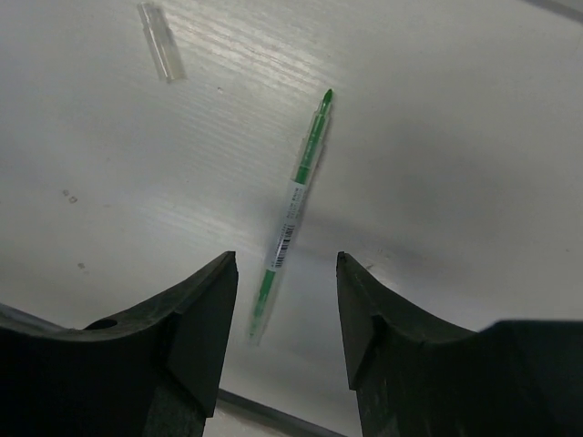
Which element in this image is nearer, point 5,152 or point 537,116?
point 537,116

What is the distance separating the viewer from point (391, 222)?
0.591 ft

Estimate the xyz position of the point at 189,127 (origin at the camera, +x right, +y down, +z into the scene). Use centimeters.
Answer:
(-5.4, -4.3, 17.5)

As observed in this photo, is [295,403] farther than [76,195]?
Yes

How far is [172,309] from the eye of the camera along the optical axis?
0.284ft

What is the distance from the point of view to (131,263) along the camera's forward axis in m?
0.20

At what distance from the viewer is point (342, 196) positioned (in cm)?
17.8

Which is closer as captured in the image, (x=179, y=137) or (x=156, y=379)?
(x=156, y=379)

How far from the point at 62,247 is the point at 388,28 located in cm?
20.4

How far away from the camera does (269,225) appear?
0.18 metres

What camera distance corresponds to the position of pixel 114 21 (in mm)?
164

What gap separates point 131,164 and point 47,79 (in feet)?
0.18

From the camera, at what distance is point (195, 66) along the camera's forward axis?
0.547 feet

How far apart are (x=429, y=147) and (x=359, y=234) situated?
0.05 m

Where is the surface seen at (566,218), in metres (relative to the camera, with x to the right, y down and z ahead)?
(0.130, 0.001, 0.172)

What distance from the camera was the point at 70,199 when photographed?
191 mm

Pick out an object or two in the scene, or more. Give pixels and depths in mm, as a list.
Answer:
- small tube (160,40): 165 mm
- thin green pen (300,188): 179 mm

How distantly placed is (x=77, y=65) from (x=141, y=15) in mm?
40
